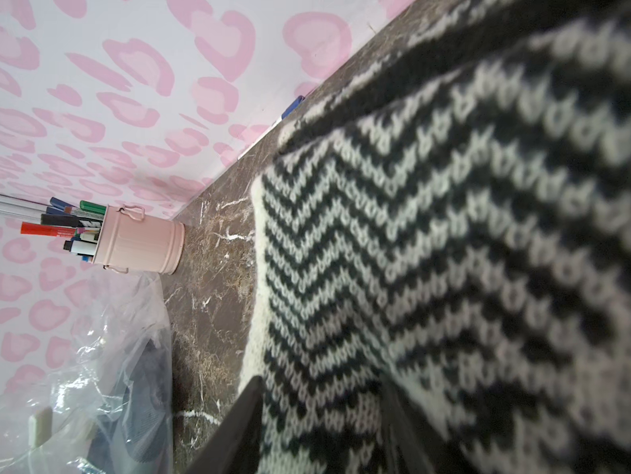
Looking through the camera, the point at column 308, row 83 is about 28.0cm away.
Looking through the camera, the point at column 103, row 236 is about 40.9cm away.
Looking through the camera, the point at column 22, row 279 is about 65.6cm away.
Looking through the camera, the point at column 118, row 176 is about 50.8cm away.
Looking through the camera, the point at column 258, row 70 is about 27.2cm away.
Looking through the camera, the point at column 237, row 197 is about 33.5cm away.
